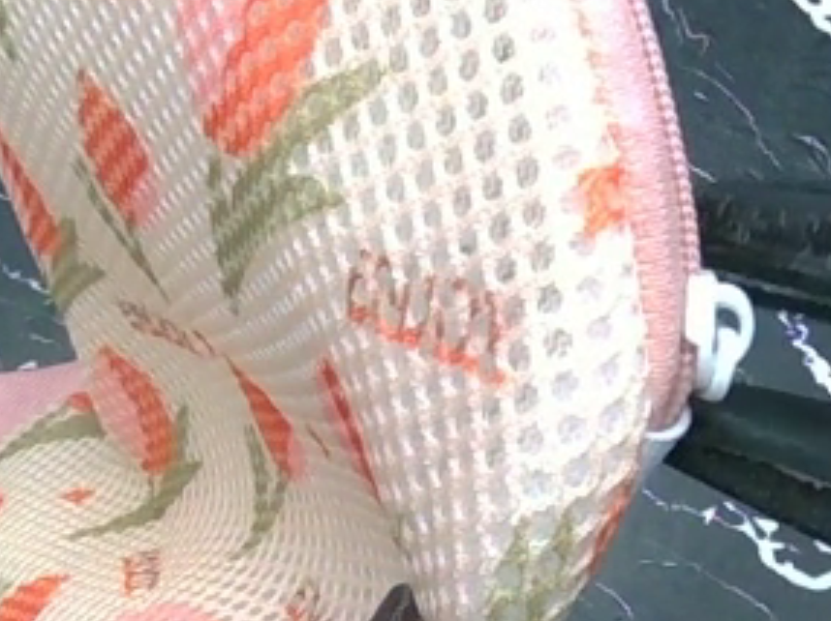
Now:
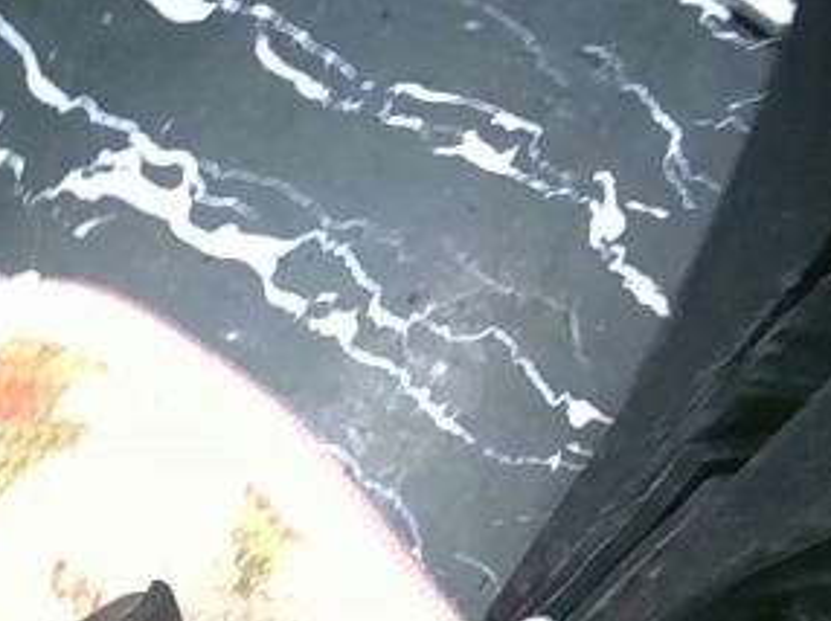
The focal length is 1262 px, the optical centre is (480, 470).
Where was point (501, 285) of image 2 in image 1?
hidden
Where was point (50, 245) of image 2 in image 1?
hidden
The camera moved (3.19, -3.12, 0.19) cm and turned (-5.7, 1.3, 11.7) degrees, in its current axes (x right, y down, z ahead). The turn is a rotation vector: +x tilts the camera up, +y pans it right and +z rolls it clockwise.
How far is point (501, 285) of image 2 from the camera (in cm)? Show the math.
Same point in image 1: hidden, so can't triangulate
Depth ≈ 34.6 cm
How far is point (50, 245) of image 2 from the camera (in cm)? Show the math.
Same point in image 1: hidden, so can't triangulate
Depth ≈ 33.7 cm
